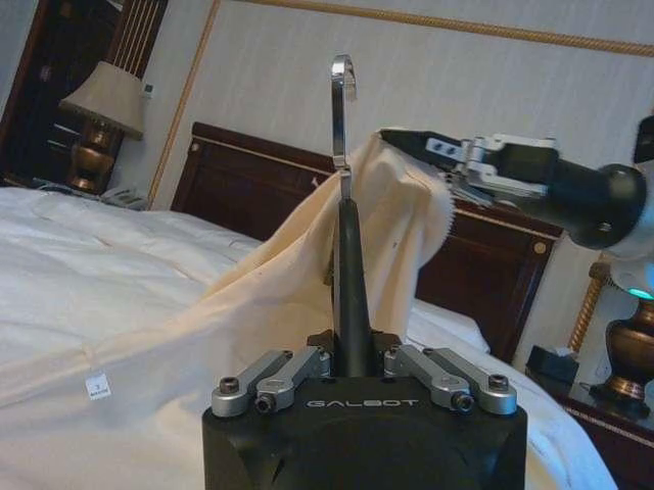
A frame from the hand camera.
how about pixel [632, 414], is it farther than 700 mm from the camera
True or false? true
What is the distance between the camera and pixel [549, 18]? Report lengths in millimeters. about 1797 mm
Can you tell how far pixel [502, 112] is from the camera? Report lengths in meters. about 1.827 m
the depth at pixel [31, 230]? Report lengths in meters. about 0.911 m
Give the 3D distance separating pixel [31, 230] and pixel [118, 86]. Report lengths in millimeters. about 1634 mm
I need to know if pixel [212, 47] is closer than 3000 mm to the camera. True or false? true
